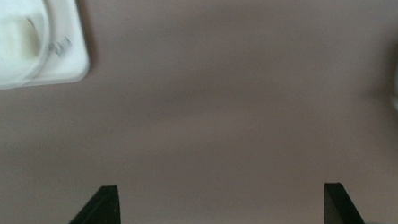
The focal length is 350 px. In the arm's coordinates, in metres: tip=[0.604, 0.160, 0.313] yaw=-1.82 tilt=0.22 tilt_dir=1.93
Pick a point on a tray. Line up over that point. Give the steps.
Tray: pixel (68, 26)
Spot straight below the gripper: (276, 53)
Offset right in the image ≈ -0.296 m
Offset up in the image ≈ 0.034 m
Image right, in the arm's axes = (cos(yaw), sin(yaw)) = (cos(-1.82), sin(-1.82)) = (-0.247, -0.969)
Image up, in the arm's axes = (-sin(yaw), cos(yaw)) = (0.969, -0.247)
Move = offset right × image right + offset up × image up = -0.296 × (-0.247, -0.969) + 0.034 × (0.969, -0.247) = (0.106, 0.278) m
New position = tip + move = (0.604, 0.160) + (0.106, 0.278) = (0.710, 0.438) m
Length of the move = √(0.106² + 0.278²) = 0.298 m
Already lined up (within 0.02 m)? 0.298 ≥ 0.02, so no
